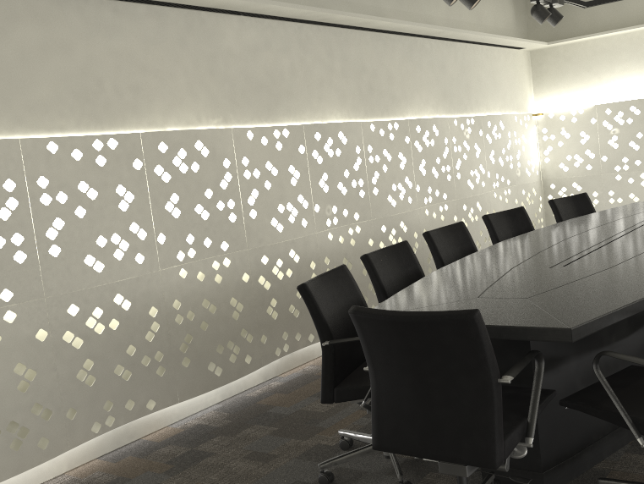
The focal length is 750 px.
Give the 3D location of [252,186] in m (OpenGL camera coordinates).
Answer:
(-0.38, 0.30, -4.10)

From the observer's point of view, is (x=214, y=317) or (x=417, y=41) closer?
(x=214, y=317)

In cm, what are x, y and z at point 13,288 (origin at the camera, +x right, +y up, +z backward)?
(-122, -19, -305)

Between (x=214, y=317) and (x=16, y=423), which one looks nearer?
(x=16, y=423)

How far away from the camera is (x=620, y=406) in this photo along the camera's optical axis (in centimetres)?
204

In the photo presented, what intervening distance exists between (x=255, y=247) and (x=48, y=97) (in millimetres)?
1334

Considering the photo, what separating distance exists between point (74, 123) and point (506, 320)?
2.13m

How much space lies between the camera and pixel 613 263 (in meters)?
2.87

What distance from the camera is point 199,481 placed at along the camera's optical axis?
298 centimetres

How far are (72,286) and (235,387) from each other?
1173 millimetres

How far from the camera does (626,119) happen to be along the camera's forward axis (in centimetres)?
668

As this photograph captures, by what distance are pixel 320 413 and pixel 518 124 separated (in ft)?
14.0

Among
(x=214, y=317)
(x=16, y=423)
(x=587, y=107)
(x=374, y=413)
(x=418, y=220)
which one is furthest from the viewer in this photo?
(x=587, y=107)

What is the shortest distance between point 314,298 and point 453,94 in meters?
3.78

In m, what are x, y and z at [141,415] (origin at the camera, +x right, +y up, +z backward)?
(-0.83, -0.80, -3.53)

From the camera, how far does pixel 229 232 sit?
13.0ft

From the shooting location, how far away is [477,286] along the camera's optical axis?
2760 mm

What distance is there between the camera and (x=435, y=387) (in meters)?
2.07

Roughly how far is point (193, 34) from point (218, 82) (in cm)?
28

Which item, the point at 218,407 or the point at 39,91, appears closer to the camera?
the point at 39,91

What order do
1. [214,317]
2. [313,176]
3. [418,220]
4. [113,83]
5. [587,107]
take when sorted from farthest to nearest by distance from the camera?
[587,107]
[418,220]
[313,176]
[214,317]
[113,83]

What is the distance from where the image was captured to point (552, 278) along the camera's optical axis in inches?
107

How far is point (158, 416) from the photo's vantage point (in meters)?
3.65
